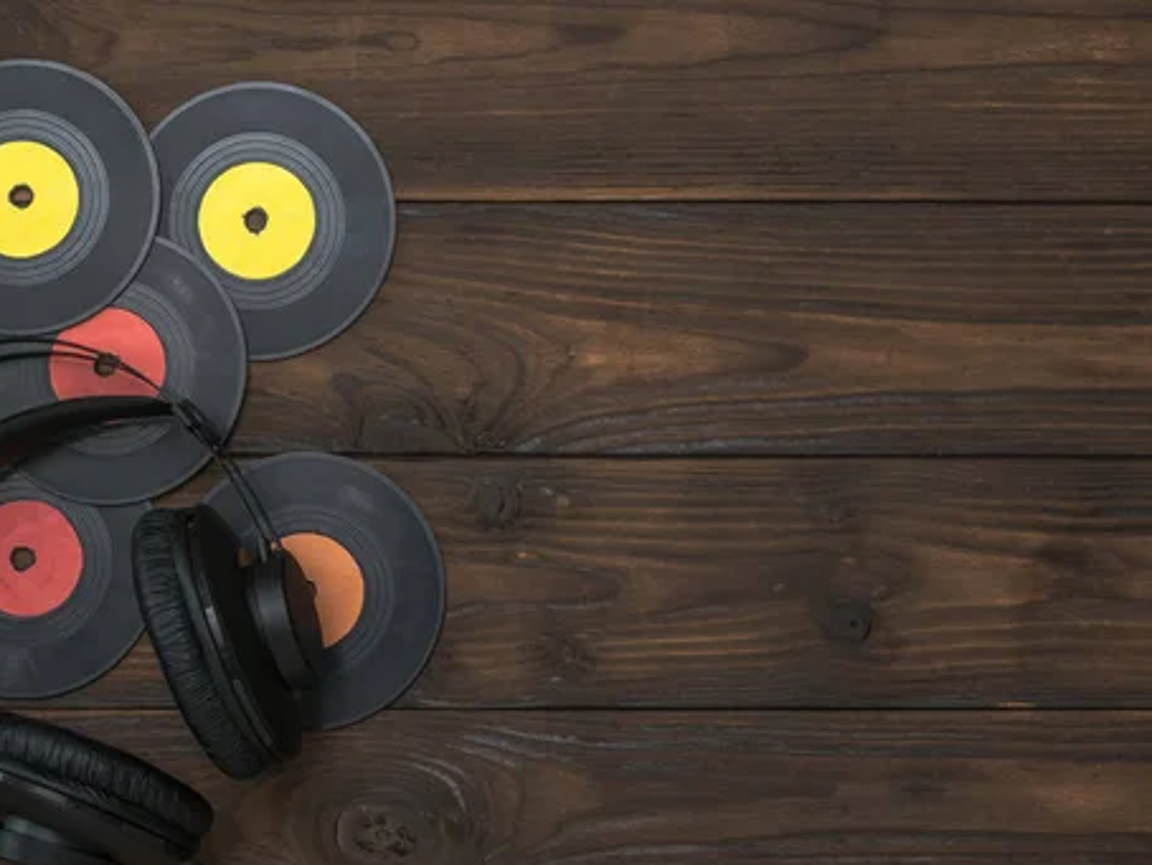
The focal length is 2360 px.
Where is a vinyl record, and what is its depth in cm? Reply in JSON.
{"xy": [280, 209], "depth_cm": 90.0}
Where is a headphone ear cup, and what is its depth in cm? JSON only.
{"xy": [72, 797], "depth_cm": 82.3}
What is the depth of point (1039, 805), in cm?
91.0
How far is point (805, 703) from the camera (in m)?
0.909
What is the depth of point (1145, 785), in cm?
91.2
